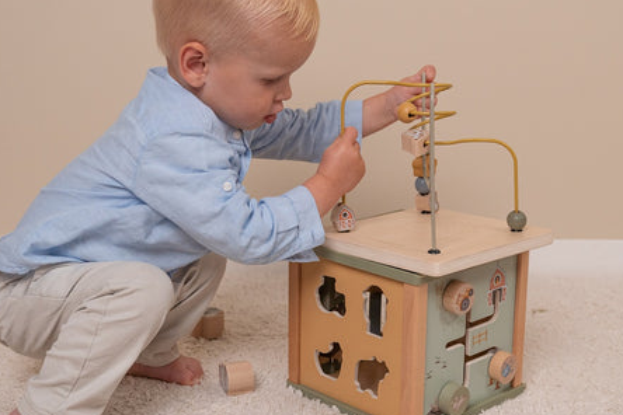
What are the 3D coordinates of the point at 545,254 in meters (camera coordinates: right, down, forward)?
(0.43, 0.09, 1.56)

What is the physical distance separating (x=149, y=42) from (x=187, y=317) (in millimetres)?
594

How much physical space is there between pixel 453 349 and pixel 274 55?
38 centimetres

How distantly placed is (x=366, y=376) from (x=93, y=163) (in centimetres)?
42

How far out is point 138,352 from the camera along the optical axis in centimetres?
91

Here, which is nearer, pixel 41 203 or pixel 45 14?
pixel 41 203

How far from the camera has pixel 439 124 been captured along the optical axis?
149 cm

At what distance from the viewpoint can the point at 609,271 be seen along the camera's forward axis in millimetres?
1551

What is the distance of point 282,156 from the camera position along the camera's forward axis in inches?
45.8

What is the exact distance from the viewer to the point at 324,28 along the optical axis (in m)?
1.45

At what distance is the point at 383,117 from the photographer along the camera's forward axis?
1.11 meters

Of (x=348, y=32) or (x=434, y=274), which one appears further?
(x=348, y=32)

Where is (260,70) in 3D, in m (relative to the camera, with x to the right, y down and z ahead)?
(-0.05, -0.15, 0.92)

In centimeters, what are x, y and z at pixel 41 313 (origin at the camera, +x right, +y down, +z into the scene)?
(-29, 11, 94)

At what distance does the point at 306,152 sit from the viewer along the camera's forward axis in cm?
115

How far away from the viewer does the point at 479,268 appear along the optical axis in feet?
3.20

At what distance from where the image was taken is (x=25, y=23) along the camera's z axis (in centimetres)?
148

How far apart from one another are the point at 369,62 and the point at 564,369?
61cm

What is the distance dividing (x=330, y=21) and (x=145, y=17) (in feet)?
1.02

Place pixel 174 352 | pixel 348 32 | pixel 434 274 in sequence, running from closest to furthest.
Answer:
pixel 434 274
pixel 174 352
pixel 348 32

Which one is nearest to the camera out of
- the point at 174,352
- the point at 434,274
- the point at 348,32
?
the point at 434,274

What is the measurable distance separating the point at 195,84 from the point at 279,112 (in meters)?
0.16

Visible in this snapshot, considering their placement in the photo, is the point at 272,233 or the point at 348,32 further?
the point at 348,32
